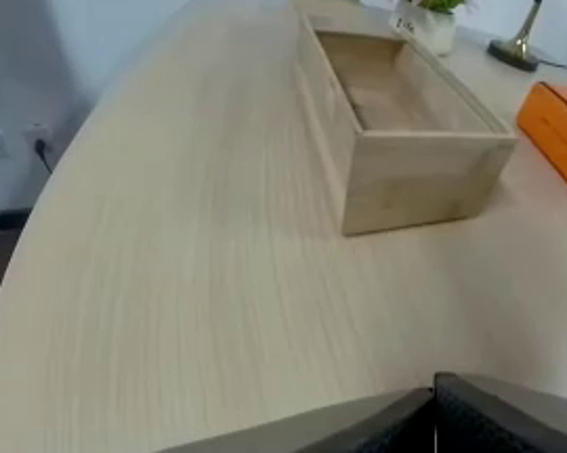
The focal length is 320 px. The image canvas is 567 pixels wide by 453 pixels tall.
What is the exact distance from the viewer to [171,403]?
15.3 cm

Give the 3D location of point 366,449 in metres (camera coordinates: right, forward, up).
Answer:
(0.015, 0.067, -0.054)

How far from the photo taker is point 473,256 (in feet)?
0.648

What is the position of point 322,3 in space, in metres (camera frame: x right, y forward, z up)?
(0.028, 0.393, 0.304)

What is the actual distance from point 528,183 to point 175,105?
0.369 m

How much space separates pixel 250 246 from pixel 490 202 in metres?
0.202

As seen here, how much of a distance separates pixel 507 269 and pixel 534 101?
27.4 centimetres

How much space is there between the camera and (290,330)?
174 mm

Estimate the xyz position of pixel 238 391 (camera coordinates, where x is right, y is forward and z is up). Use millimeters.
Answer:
(-26, 155, -79)

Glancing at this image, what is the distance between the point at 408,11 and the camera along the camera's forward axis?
46.3 centimetres

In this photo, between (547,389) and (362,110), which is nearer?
(547,389)

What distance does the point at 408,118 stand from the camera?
29.7cm

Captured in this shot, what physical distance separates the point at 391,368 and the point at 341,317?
4.0 centimetres

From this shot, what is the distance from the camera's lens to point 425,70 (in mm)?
267

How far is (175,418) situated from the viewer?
148 mm

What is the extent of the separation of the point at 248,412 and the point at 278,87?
0.321 m

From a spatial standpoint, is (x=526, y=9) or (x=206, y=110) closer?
(x=206, y=110)

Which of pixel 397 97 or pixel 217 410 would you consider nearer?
pixel 217 410

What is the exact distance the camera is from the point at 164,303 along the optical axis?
0.188 meters

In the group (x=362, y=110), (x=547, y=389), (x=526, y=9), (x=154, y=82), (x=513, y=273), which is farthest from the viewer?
(x=526, y=9)

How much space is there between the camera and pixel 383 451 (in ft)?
0.230

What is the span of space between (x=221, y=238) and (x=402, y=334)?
0.417 feet

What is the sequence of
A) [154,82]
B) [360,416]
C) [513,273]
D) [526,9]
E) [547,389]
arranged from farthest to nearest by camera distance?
1. [526,9]
2. [154,82]
3. [513,273]
4. [547,389]
5. [360,416]
